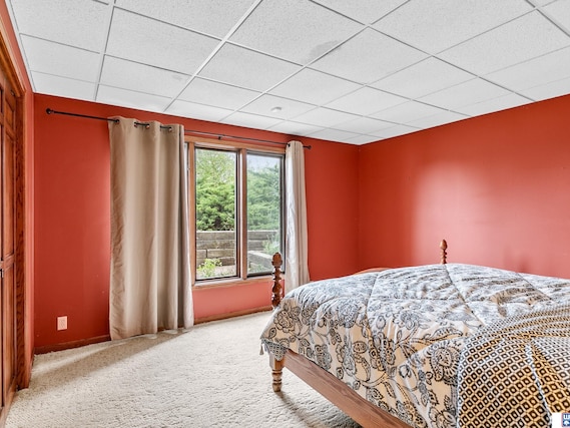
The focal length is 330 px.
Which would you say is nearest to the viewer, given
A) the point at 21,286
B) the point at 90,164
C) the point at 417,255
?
the point at 21,286

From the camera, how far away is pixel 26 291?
2458mm

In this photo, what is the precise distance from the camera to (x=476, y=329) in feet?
4.70

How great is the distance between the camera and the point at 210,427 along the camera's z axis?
199cm

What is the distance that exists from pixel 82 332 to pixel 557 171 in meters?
4.75

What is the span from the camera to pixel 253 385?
2477 mm

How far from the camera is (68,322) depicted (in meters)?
3.22

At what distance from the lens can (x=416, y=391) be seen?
4.52 feet

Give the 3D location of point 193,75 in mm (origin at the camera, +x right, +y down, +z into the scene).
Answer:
(-715, -1087, 2642)

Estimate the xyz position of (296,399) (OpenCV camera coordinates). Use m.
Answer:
(0.08, 1.27, 2.29)

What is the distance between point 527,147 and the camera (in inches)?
128

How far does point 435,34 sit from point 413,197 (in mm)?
2657

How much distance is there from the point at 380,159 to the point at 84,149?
12.1 ft

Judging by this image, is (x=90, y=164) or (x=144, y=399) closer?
(x=144, y=399)

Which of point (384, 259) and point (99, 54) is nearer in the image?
point (99, 54)

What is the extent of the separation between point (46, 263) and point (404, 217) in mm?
4080

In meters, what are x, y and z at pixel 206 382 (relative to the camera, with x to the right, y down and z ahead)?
(-0.59, 1.27, 2.53)

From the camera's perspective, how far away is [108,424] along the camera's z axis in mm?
2038

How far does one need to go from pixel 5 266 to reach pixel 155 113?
214cm

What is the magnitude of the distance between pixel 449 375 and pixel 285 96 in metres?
2.56

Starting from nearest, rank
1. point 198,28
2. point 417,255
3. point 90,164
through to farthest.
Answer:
point 198,28, point 90,164, point 417,255

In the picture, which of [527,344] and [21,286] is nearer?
[527,344]

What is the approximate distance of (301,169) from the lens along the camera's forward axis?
4473 millimetres
